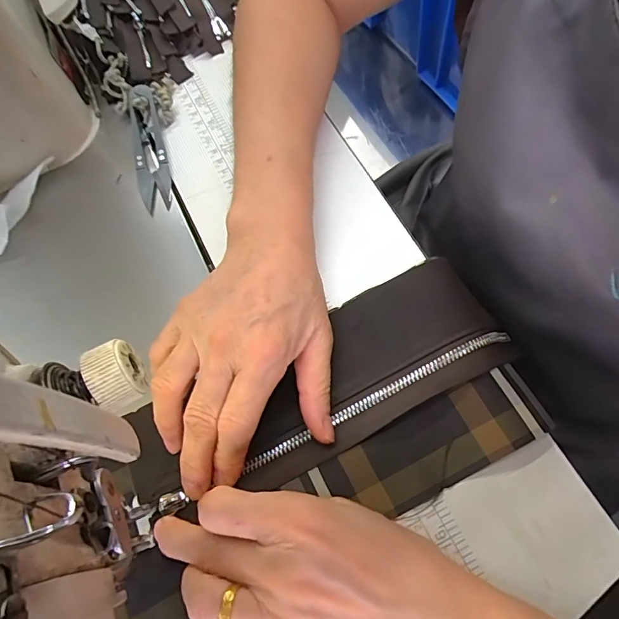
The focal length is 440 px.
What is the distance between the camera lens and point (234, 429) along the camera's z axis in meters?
0.209

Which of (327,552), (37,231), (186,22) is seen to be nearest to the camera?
(327,552)

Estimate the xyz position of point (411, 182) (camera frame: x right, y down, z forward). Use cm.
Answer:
(11.2, -13.9, 48.8)

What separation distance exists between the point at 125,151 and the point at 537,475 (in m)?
0.332

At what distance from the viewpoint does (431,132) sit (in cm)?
62.7

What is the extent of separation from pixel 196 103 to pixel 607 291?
0.971 feet

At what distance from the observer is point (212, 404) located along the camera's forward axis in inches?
8.40

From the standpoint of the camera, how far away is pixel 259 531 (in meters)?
0.182

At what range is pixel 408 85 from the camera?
66.8cm

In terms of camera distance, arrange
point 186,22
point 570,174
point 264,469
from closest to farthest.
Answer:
point 570,174 → point 264,469 → point 186,22

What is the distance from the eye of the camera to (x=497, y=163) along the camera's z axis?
23.2 cm

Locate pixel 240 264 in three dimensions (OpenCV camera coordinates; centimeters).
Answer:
(-3.7, -2.4, 24.0)

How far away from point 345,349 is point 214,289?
82 mm

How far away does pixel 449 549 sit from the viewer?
0.217 metres

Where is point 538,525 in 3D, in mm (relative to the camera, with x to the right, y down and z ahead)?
(113, 106, 219)

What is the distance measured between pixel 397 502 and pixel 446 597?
57 mm

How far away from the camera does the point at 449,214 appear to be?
1.009 feet

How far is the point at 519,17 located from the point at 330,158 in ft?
0.450

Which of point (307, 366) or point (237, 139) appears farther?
point (237, 139)

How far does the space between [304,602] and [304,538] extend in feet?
0.073

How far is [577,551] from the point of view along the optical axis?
213 mm

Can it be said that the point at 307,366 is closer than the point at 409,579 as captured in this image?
No

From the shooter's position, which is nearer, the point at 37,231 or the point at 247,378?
the point at 247,378
